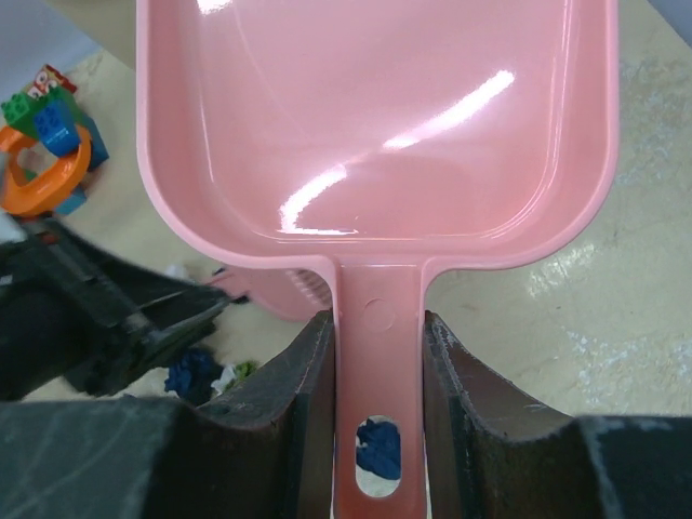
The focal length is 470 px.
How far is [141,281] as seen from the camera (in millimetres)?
304

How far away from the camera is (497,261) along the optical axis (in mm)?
126

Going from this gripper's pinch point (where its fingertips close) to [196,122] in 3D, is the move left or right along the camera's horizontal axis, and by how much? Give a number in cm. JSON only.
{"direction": "left", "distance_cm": 5.8}

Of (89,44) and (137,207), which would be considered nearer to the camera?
(137,207)

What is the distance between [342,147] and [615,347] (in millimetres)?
318

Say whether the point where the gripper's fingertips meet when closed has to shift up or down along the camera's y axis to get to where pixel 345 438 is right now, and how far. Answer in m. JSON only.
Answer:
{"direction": "down", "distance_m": 0.019}

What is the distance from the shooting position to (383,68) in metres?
0.149

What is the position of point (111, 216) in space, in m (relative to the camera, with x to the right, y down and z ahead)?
(-0.264, -0.048, 0.554)

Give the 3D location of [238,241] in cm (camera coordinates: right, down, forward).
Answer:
(-3.2, -0.5, 14.3)

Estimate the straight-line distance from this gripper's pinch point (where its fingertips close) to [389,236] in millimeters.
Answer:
36

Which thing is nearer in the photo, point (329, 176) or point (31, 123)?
point (329, 176)

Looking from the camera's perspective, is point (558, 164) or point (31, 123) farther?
point (31, 123)

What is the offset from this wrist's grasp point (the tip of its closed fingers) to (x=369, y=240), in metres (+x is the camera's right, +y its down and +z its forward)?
(-0.003, -0.034, 0.004)

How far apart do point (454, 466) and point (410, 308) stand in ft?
0.205

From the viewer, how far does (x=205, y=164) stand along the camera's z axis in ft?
0.508

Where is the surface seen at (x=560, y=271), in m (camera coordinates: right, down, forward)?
(0.183, 0.011, 0.385)

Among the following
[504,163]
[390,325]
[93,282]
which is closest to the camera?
[390,325]

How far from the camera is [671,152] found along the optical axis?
1.236 ft

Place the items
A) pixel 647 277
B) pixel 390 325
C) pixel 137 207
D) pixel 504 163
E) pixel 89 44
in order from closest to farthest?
pixel 390 325, pixel 504 163, pixel 647 277, pixel 137 207, pixel 89 44

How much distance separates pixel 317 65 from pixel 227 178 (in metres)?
0.046

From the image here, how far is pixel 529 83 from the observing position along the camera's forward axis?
14.5 centimetres

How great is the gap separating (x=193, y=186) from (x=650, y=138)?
398mm

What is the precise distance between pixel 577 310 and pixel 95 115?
58.9 centimetres

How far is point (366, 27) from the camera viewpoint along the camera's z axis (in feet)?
0.488

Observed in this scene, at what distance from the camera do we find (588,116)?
0.134 metres

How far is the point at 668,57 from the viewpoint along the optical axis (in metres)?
0.395

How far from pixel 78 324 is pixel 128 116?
0.395 metres
